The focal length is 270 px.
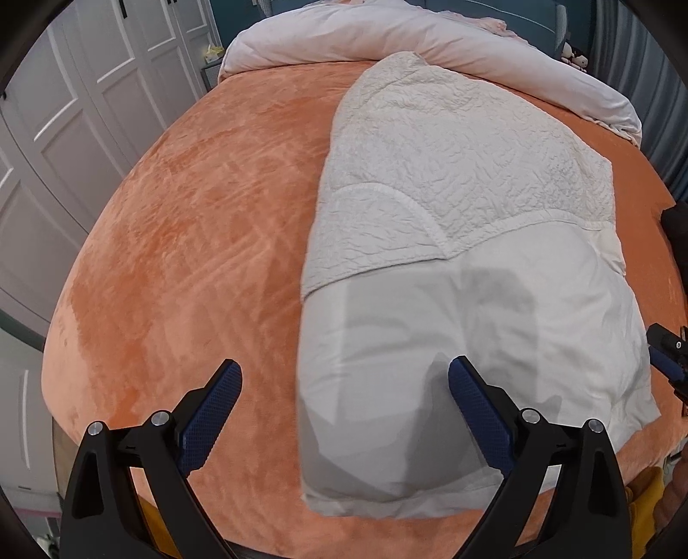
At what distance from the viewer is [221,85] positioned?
618 millimetres

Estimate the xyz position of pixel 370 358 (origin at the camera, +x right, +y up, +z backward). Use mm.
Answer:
(11, -31, -117)

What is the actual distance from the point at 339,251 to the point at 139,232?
13.50 inches

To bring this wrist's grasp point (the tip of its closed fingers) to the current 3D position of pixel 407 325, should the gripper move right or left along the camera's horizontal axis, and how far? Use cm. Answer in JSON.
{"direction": "right", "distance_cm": 2.8}

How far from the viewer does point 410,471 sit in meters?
0.095

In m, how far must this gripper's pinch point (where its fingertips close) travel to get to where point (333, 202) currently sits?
0.094

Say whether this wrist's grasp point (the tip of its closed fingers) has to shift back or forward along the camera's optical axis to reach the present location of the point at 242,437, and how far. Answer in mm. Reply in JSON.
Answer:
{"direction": "forward", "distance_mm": 44}

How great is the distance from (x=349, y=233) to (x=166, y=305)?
8.68 inches

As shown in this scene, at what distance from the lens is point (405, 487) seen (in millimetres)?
93

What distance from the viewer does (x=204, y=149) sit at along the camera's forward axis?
38.9 cm

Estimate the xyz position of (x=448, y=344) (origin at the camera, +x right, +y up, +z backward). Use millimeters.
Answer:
(48, -26, -117)

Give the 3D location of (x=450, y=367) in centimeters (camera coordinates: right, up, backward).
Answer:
(4.5, -3.4, -10.6)

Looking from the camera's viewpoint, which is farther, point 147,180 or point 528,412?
point 147,180

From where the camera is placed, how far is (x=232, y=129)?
416 millimetres

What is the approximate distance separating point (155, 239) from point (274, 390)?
263mm

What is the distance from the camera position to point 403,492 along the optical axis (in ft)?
0.305

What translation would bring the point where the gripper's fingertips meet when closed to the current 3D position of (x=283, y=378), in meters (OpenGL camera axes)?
(-0.050, -0.037, -0.069)

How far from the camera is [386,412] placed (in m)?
0.106

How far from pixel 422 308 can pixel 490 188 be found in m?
0.087

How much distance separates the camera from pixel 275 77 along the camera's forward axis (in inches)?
22.92

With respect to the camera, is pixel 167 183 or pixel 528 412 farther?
pixel 167 183

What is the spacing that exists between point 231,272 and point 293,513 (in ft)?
0.752

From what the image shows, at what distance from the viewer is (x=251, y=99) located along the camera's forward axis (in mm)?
498

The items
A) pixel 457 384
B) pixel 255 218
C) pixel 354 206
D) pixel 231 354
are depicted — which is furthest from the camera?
pixel 255 218

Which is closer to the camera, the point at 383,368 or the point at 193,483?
the point at 383,368

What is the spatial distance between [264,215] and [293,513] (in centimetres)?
29.8

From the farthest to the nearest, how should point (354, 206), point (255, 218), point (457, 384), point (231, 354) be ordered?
point (255, 218) > point (231, 354) > point (354, 206) > point (457, 384)
